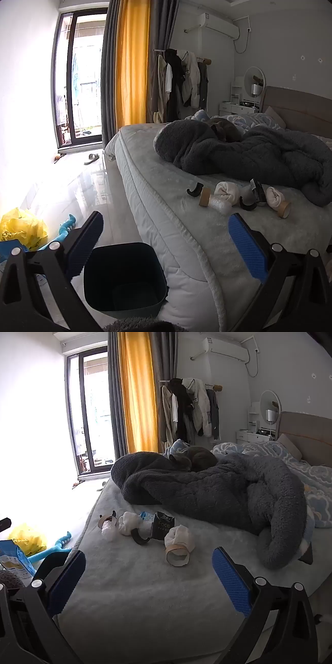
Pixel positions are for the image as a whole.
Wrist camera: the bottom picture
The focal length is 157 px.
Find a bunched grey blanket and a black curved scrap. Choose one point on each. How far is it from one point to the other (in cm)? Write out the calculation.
Bunched grey blanket: pixel (213, 495), depth ≈ 44.2 cm
Black curved scrap: pixel (140, 537), depth ≈ 38.5 cm
Gap in the image plane ≈ 24.1 cm
Depth gap = 44.2 − 38.5 = 5.7 cm
Total distance = √(gap in the image plane² + depth gap²) = √(24.1² + 5.7²) = 24.8 cm
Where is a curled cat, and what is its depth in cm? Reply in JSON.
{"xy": [198, 459], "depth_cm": 69.5}
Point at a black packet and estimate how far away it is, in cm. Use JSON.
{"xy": [163, 527], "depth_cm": 37.4}
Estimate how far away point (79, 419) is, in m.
2.098
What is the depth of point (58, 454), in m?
1.793
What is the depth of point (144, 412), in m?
1.861
